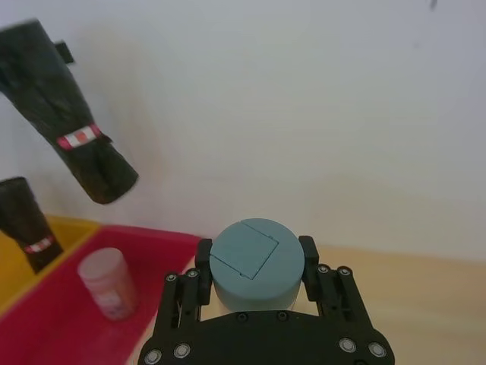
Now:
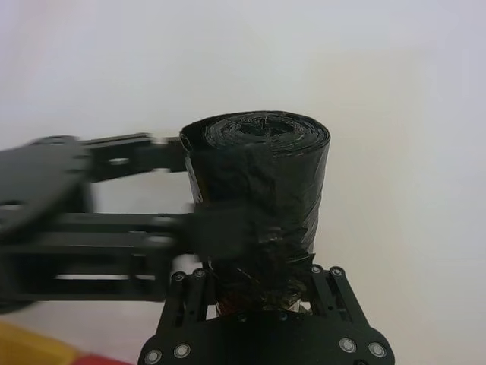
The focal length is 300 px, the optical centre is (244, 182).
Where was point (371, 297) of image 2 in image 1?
[260, 132]
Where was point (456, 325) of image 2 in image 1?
[323, 139]
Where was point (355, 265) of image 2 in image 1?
[240, 109]
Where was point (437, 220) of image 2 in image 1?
[279, 54]
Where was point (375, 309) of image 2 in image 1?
[266, 141]
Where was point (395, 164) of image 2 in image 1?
[235, 18]
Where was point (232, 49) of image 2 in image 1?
out of view
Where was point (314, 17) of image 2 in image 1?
out of view
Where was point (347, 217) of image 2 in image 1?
[222, 72]
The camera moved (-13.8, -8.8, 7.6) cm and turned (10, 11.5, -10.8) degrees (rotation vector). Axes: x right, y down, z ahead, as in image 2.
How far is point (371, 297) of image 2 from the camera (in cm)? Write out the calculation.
Match in image 1: (260, 132)
Lens distortion: small
Without the rotation = (260, 132) rotated by (-10, -11.5, 10.8) degrees = (204, 183)
Disparity in x = 204 - 371 = -167 px
Pixels from centre = 204 - 244 = -40 px
Depth = (focal length * move right - pixels from centre * move ahead) / disparity = (300 * (-13.8) - (-40) * 7.6) / (-167) = (-4140 - (-304)) / (-167) = -3836 / (-167) = 23.0 cm
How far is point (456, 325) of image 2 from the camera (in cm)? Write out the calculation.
Match in image 1: (323, 139)
Lens distortion: small
Without the rotation = (323, 139) rotated by (-10, -11.5, 10.8) degrees = (262, 201)
Disparity in x = 262 - 456 = -194 px
Pixels from centre = 262 - 244 = 18 px
Depth = (focal length * move right - pixels from centre * move ahead) / disparity = (300 * (-13.8) - 18 * 7.6) / (-194) = (-4140 - 136.8) / (-194) = -4276.8 / (-194) = 22.0 cm
